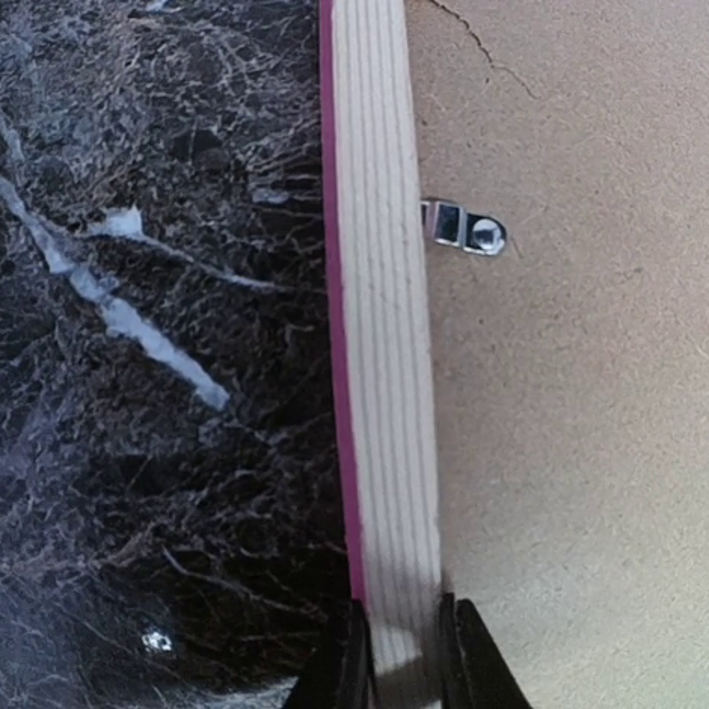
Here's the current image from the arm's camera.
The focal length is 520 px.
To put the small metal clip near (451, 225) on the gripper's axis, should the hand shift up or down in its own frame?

up

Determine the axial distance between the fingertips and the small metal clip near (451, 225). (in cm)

4.0 cm

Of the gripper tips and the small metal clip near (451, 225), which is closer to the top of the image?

the small metal clip near (451, 225)

